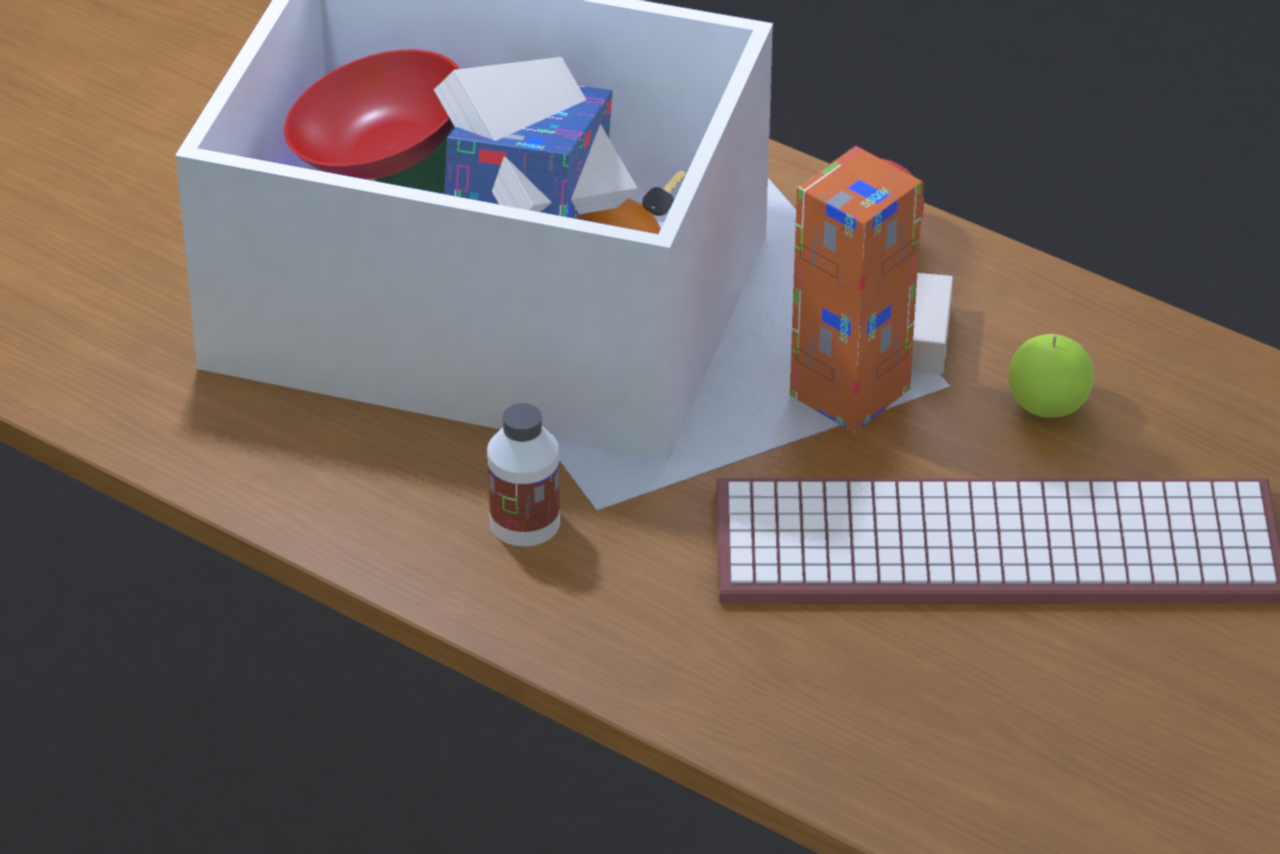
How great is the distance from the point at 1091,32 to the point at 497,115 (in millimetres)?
2019

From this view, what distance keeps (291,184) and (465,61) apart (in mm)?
301

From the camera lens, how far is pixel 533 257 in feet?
9.778

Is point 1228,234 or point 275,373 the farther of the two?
point 1228,234

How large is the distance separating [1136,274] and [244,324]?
1726 mm

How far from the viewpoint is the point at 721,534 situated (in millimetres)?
3000

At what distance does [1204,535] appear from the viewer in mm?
2995

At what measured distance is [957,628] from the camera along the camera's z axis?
2.943 meters

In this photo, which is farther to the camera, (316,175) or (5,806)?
(5,806)

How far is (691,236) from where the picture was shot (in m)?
3.003

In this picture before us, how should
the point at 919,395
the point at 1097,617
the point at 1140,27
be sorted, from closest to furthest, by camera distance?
the point at 1097,617
the point at 919,395
the point at 1140,27

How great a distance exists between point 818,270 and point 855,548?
8.73 inches

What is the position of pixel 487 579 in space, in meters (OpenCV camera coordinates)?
(-0.117, 0.117, 2.982)

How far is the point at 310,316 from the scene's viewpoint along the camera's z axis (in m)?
3.090

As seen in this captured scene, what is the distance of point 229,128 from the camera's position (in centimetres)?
309.1

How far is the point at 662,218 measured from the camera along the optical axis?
10.828 feet

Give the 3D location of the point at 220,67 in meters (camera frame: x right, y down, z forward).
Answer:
(-0.376, -0.322, 3.474)
